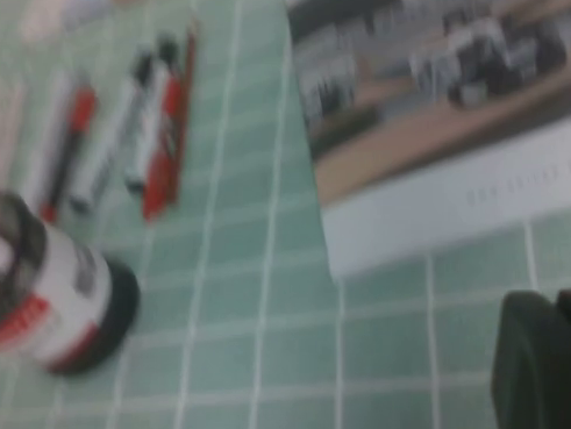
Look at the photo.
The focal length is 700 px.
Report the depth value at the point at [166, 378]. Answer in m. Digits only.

0.320

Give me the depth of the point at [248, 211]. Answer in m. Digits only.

0.340

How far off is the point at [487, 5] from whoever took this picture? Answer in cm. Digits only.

31.7

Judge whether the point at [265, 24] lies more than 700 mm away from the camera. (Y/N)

N

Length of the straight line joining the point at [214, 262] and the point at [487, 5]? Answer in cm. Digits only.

17.1

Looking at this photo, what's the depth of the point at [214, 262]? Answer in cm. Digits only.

33.6

